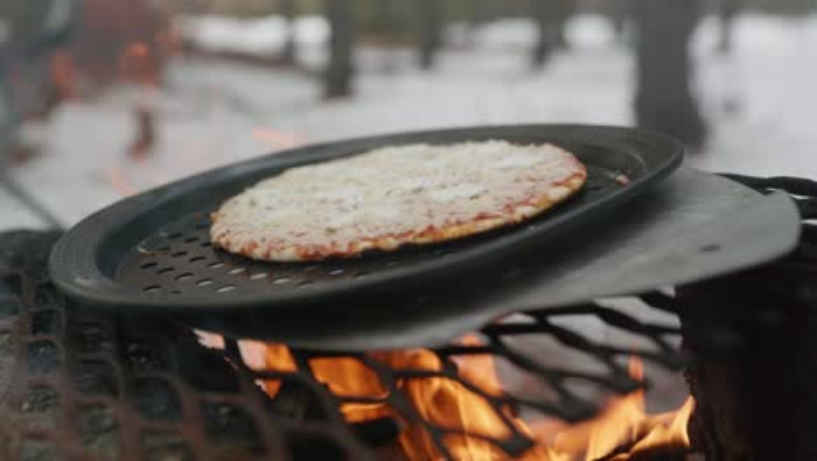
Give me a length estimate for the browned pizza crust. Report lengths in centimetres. 20.3 cm
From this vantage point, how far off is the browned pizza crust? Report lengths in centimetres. 55.0 cm
